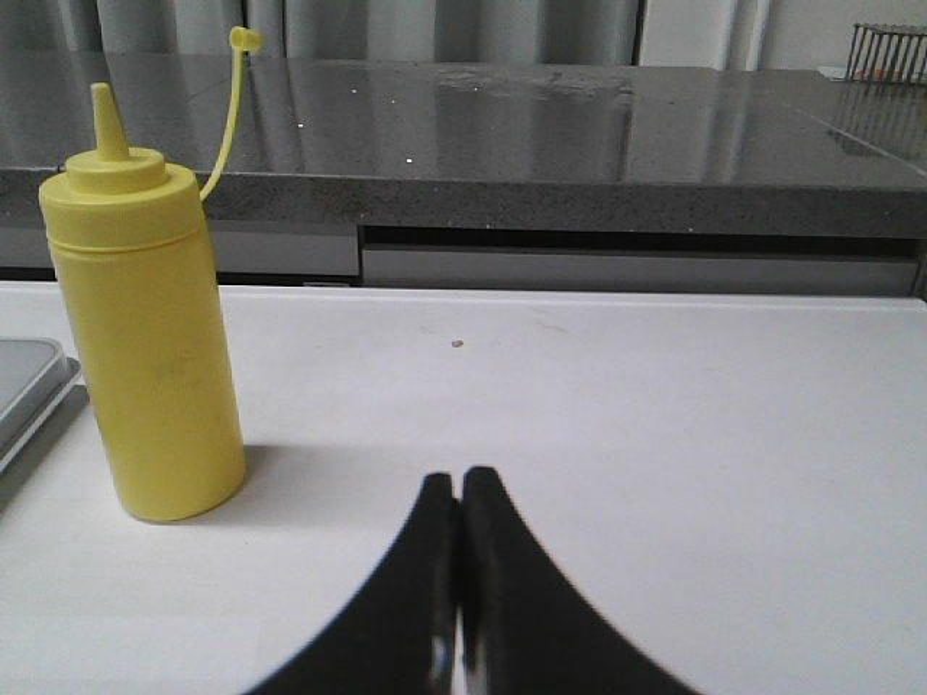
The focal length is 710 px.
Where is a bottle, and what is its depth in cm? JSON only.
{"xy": [131, 245], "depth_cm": 28.6}
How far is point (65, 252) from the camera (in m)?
0.28
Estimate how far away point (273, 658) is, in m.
0.29
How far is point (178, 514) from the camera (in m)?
0.35
